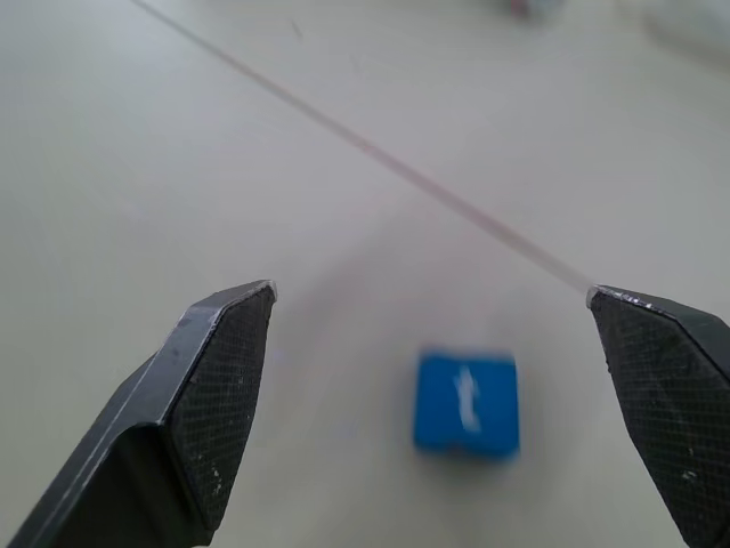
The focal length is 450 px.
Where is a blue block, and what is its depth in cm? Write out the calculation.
Position in the image: (468, 411)
Opposite edges: (416, 403), (516, 407)
Size in the image = √((516 − 416)² + (407 − 403)²) = 100 px
Real size ≈ 2.5 cm
Depth = focal length × real size ÷ size in the image = 450 × 2.5 ÷ 100 = 11.2 cm
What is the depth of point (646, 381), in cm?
7.7
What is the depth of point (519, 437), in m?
0.119
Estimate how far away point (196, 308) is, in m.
0.076
